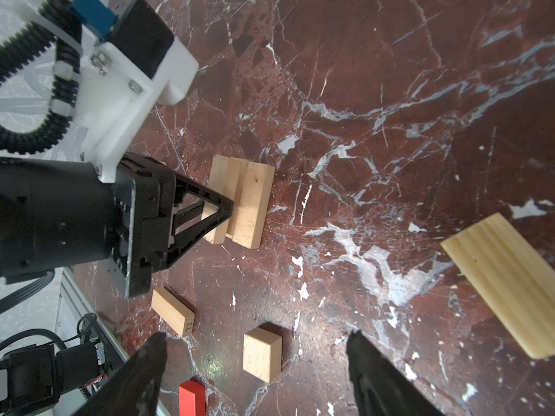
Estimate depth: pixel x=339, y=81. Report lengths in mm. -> Somewhere near 197 mm.
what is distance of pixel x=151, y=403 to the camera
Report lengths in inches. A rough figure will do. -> Close to 3 in.
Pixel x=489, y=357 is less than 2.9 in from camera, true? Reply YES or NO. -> NO
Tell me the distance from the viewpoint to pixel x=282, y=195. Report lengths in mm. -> Close to 220 mm.
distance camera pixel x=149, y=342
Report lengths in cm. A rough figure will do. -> Maybe 8 cm.
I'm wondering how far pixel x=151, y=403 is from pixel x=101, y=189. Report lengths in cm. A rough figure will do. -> Close to 10 cm.
